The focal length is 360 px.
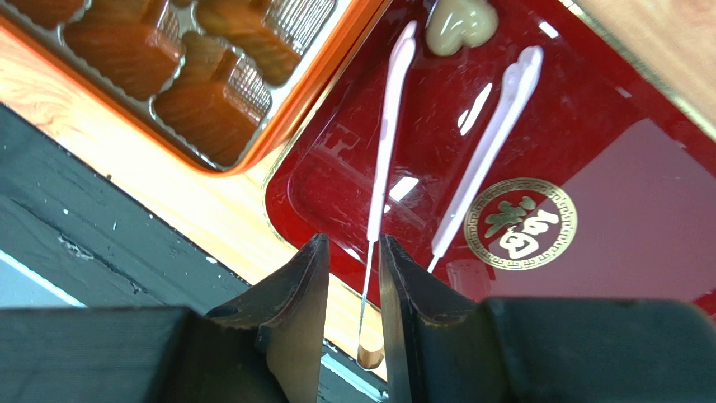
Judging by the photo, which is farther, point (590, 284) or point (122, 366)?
point (590, 284)

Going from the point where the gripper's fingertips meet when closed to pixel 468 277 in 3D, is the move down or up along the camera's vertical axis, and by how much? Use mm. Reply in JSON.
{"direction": "down", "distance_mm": 28}

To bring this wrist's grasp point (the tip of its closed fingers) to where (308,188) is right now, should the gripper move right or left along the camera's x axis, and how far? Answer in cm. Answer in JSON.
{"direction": "left", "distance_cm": 2.5}

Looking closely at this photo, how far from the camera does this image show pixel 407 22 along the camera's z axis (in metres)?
0.160

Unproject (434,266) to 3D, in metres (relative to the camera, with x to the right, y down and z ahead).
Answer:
(0.047, 0.038, 0.209)

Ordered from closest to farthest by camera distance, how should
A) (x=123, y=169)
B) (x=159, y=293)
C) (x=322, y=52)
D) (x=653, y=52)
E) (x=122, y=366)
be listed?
(x=122, y=366)
(x=322, y=52)
(x=653, y=52)
(x=123, y=169)
(x=159, y=293)

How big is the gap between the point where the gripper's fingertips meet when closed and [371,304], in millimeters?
97

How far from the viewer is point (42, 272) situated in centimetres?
27.5

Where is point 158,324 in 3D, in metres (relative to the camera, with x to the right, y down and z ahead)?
(-0.018, 0.011, 0.033)

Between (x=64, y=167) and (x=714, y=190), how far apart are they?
36.4 centimetres

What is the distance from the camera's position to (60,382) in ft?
0.098

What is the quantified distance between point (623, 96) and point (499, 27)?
6.3 cm

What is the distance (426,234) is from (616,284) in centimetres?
10.6

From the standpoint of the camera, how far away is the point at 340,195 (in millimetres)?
203

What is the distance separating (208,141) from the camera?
0.160 meters

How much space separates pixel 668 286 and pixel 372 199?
16.4 cm

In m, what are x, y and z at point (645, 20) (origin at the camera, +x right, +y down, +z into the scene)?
(0.119, -0.073, 0.145)

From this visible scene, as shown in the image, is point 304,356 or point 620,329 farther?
point 304,356

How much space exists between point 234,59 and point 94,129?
0.111 meters

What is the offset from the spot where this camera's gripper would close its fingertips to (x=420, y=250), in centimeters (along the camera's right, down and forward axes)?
(3.9, 1.2, 5.8)

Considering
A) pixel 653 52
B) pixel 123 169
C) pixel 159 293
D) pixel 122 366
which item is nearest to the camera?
pixel 122 366

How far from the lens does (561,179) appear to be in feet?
0.580

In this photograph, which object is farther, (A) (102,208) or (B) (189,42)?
(A) (102,208)

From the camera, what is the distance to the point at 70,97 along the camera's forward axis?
0.212 meters

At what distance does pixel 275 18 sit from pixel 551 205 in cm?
16.4

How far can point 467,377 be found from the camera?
0.123 feet

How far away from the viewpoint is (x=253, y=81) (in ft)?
0.600
